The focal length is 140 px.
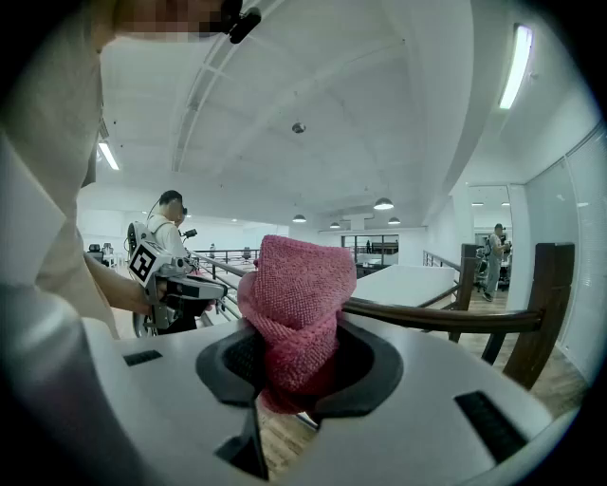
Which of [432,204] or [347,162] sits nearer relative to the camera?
[432,204]

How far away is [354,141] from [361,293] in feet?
11.57

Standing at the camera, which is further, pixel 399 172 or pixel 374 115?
pixel 399 172

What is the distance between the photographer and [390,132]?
2.58 m

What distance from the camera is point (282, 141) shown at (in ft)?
10.79

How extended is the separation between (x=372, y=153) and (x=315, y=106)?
6.862 ft

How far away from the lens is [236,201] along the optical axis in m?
5.09

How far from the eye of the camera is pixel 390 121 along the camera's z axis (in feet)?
7.55

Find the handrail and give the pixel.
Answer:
(446, 319)

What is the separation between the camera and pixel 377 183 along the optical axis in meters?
4.93

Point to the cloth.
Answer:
(294, 314)

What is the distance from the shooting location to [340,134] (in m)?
2.95

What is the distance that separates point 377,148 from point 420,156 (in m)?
1.27

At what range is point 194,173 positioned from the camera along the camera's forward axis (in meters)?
3.90

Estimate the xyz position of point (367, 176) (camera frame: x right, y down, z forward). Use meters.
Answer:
(2.356, -2.236, 4.574)

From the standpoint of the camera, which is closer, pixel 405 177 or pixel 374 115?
pixel 374 115

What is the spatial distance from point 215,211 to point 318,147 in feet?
13.23

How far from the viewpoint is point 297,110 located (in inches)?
92.70

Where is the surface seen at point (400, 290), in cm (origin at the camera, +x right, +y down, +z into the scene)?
(142.0, 72.5, 174.6)
